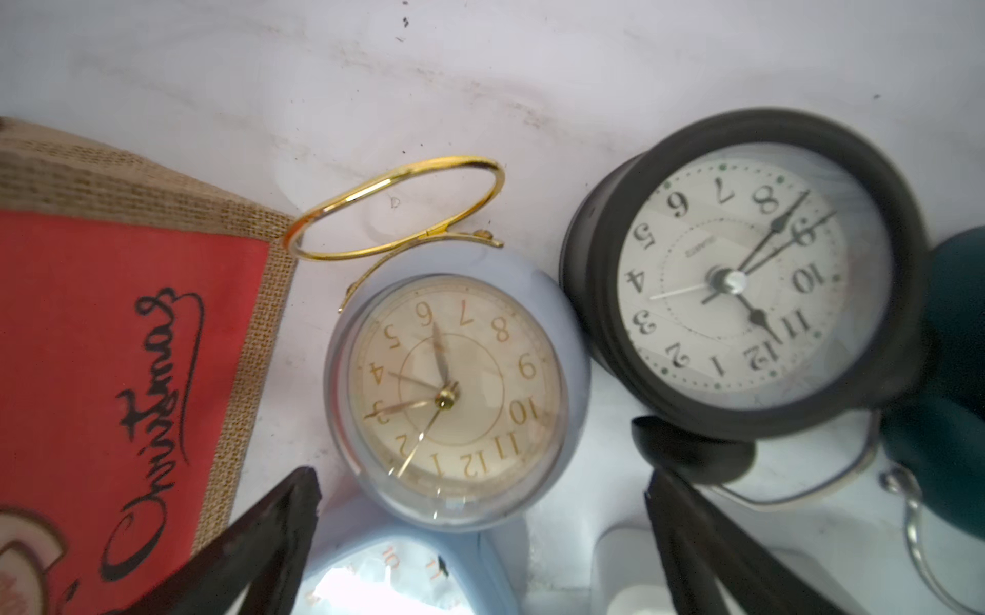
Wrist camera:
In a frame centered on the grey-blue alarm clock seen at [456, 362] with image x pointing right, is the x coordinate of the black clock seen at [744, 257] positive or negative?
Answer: positive
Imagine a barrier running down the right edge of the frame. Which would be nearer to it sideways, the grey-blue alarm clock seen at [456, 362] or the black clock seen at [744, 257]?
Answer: the black clock
